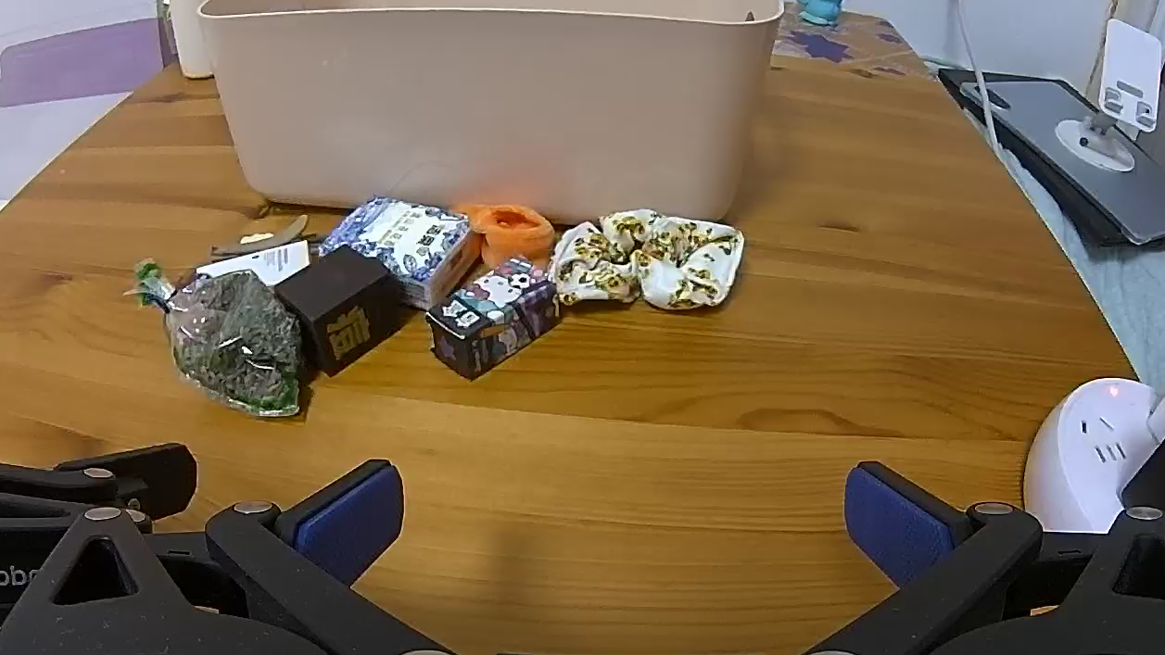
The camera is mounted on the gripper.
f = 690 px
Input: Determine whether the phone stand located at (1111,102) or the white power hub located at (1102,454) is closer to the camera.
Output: the white power hub
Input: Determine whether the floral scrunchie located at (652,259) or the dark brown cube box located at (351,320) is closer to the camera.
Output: the dark brown cube box
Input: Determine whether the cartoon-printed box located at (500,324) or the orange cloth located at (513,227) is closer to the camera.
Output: the cartoon-printed box
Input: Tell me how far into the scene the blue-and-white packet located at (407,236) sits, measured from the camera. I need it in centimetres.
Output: 29.7 cm
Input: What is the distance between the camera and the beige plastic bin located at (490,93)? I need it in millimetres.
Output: 285 mm
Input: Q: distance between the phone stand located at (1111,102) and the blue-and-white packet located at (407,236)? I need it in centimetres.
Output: 61.4 cm
